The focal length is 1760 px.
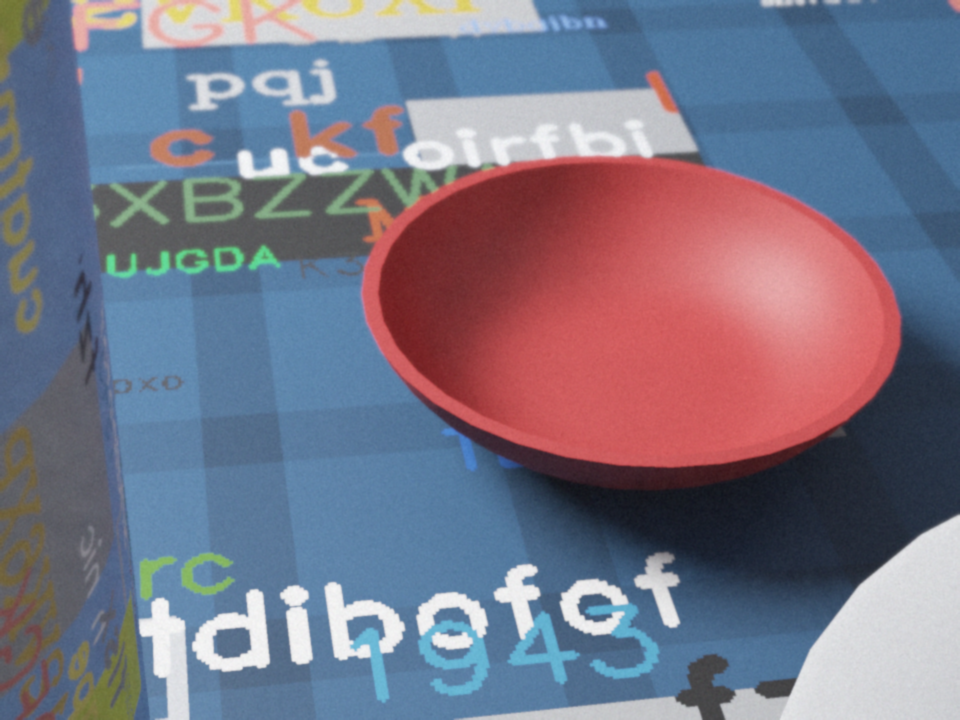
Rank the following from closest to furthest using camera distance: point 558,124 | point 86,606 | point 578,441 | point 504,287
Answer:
point 86,606 < point 578,441 < point 504,287 < point 558,124

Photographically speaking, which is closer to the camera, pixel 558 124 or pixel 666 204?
pixel 666 204

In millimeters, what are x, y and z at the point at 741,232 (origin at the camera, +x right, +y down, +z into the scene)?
(55, -27, 369)

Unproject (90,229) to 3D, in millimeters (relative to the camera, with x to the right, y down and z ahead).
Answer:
(-37, -12, 167)

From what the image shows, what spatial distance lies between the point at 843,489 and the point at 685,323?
0.053 metres

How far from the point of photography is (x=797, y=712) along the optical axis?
0.263 meters

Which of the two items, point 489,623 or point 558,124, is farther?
point 558,124

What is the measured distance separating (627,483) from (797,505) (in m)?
0.040

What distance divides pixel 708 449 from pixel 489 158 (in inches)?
4.63

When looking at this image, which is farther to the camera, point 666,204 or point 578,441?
point 666,204

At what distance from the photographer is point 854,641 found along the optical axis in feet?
0.904

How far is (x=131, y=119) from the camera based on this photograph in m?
0.428

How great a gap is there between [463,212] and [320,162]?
0.064 meters

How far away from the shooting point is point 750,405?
34.2cm

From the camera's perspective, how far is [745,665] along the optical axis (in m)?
0.293

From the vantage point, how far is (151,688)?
28.4cm

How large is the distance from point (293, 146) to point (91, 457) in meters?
0.257

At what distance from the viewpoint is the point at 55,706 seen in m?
0.175

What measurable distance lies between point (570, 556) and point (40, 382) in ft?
0.555

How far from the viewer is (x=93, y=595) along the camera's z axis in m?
0.178

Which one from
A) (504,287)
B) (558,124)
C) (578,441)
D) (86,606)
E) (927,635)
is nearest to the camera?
(86,606)

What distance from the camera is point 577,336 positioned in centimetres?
35.8

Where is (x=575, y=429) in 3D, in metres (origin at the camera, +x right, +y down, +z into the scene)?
(0.018, 0.013, 0.334)
